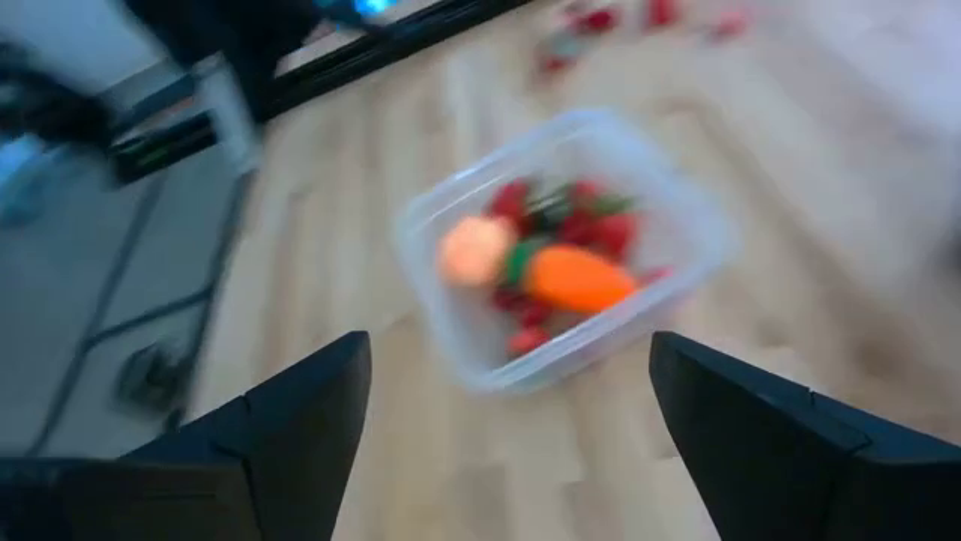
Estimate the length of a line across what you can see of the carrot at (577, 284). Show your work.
Physical size ≈ 4.0 cm
Edge pixels: (567, 309), (592, 252)
Size in pixels = √((592 − 567)² + (309 − 252)²) = 62 px
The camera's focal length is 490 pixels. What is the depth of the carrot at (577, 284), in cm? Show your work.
Distance = focal length × physical size / size in pixels = 490 × 4.0 / 62 = 31.6 cm
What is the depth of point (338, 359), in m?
0.088
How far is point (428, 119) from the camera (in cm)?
54.5
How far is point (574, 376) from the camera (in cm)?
30.8
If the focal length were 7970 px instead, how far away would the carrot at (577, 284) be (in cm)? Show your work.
Distance = focal length × physical size / size in pixels = 7970 × 4.0 / 62 = 514.2 cm
